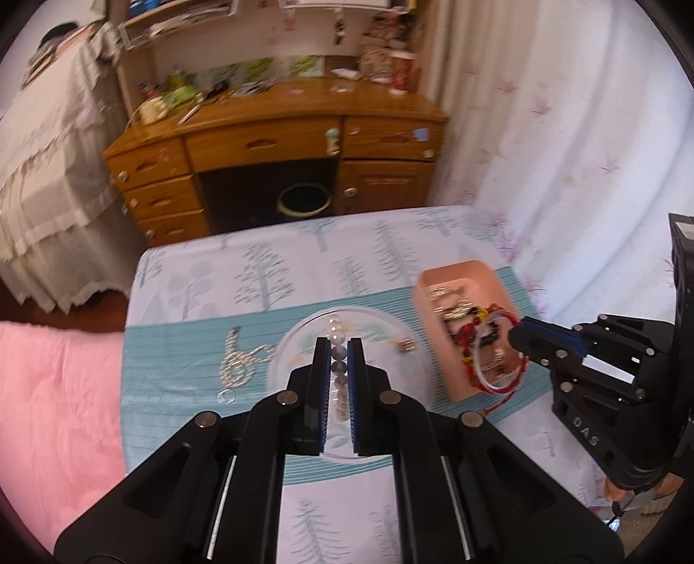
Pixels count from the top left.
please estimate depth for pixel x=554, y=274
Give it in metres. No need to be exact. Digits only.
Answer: 0.47
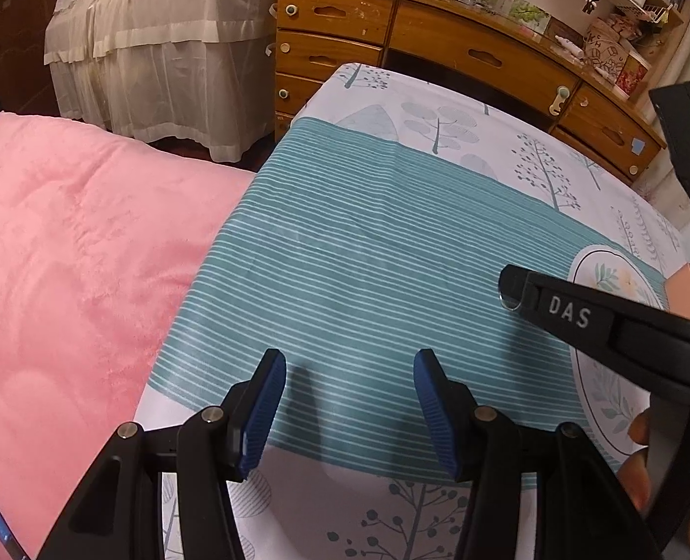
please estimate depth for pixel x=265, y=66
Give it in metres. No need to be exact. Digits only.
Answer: 0.79
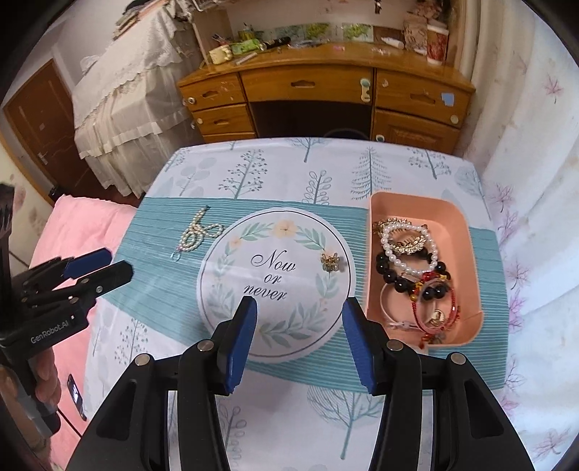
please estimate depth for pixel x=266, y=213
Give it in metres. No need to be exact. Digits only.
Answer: 0.32
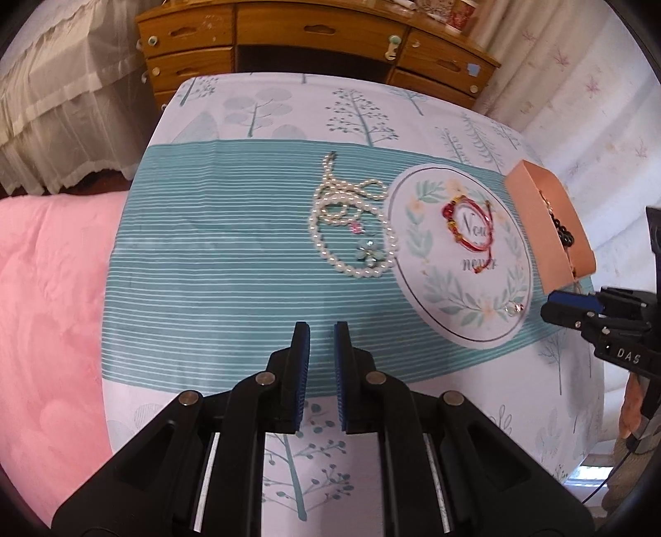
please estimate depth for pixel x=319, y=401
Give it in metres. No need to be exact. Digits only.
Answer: 0.15
